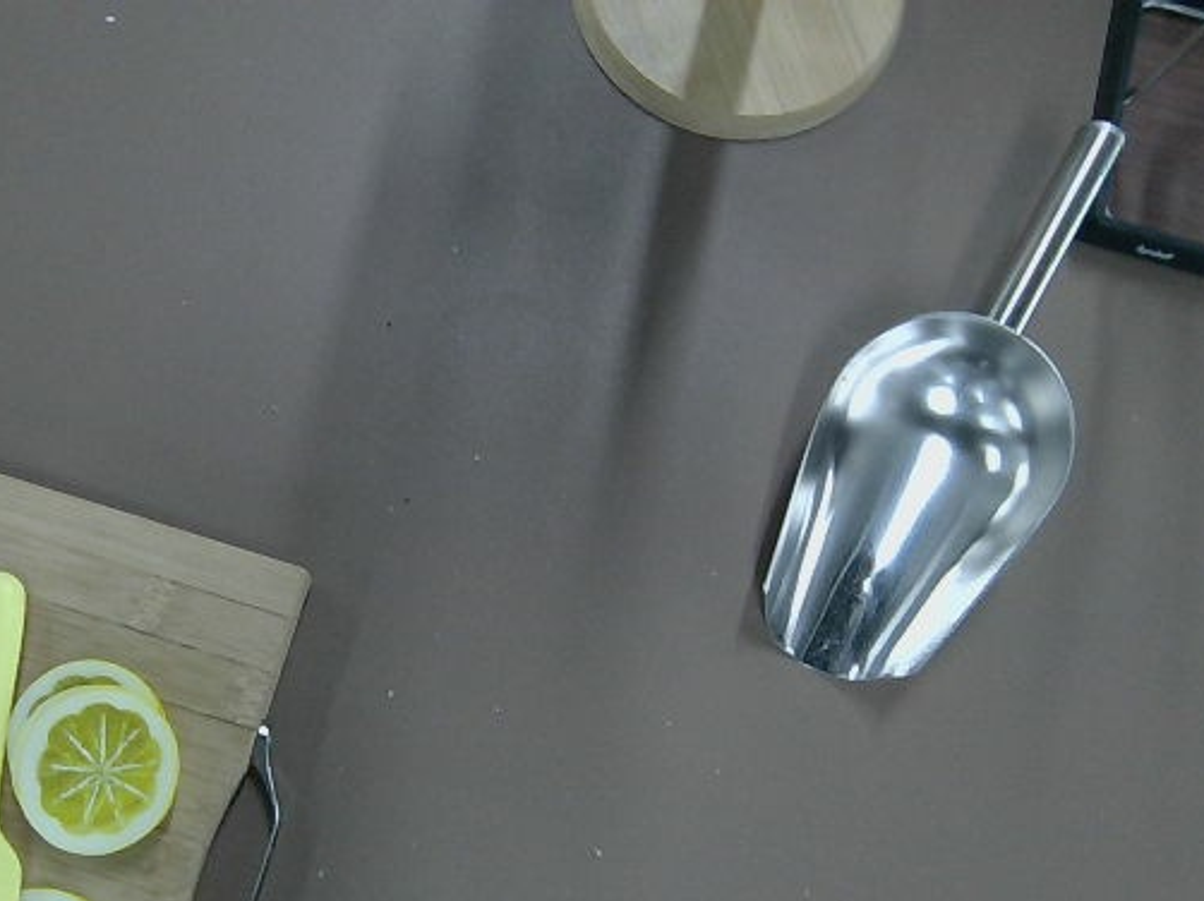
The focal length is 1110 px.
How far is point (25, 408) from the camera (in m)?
0.455
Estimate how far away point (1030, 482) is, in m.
0.437
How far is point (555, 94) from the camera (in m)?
0.490
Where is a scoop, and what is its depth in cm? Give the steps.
Location: (936, 461)
Opposite edges: (879, 338), (1068, 470)
Size in the image = sqrt((1068 - 879)**2 + (470 - 338)**2) = 231 px
Actual size ~ 9.0 cm
Depth = focal length * actual size / size in the image = 1110 * 9.0 / 231 = 43.2 cm
